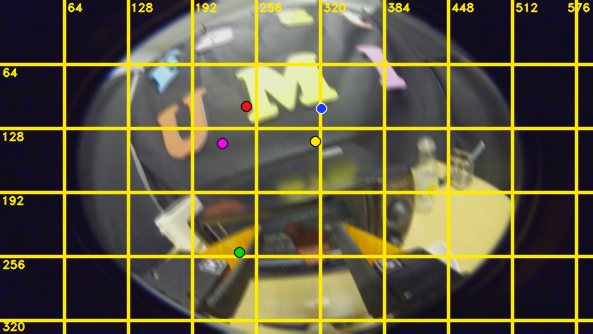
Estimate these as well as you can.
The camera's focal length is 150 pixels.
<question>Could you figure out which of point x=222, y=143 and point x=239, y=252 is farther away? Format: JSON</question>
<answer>{"result": "point x=222, y=143"}</answer>
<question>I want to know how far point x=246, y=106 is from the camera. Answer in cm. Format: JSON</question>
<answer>{"result_cm": 49.7}</answer>
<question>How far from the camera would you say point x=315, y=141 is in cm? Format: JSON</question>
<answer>{"result_cm": 51.9}</answer>
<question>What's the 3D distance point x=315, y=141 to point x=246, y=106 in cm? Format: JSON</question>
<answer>{"result_cm": 30.6}</answer>
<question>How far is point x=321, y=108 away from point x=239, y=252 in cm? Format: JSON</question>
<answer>{"result_cm": 53.5}</answer>
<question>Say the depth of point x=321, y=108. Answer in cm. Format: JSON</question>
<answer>{"result_cm": 49.2}</answer>
